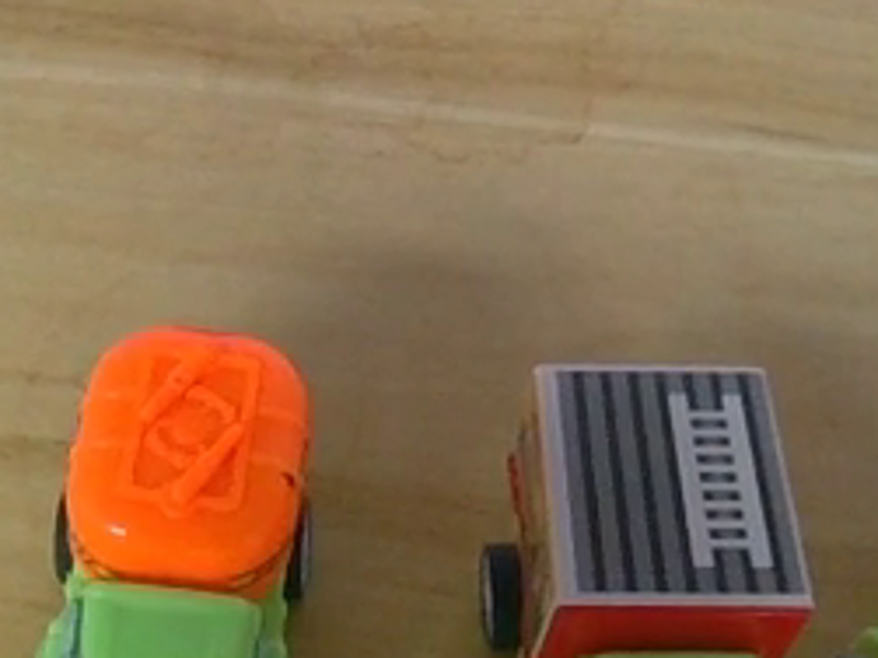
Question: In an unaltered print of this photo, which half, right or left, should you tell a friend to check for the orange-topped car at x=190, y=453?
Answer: left

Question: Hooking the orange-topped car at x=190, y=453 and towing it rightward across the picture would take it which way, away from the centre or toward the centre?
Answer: toward the centre

